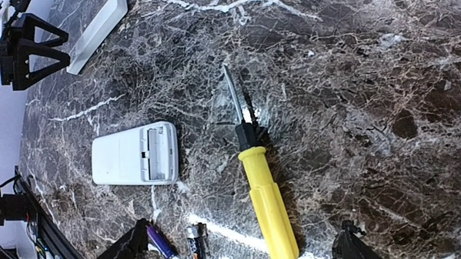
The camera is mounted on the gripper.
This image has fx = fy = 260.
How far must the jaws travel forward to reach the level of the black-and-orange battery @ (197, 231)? 0.070 metres
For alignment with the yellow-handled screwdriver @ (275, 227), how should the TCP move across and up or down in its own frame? right by 0.022 metres, down by 0.043 metres
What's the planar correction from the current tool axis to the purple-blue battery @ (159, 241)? left by 0.072 metres, down by 0.108 metres
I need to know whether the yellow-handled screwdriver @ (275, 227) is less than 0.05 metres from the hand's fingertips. no
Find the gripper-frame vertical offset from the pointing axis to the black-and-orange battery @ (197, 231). down by 0.082 metres
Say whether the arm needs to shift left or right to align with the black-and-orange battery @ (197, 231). left
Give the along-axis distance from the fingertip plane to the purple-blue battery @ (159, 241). 0.076 metres
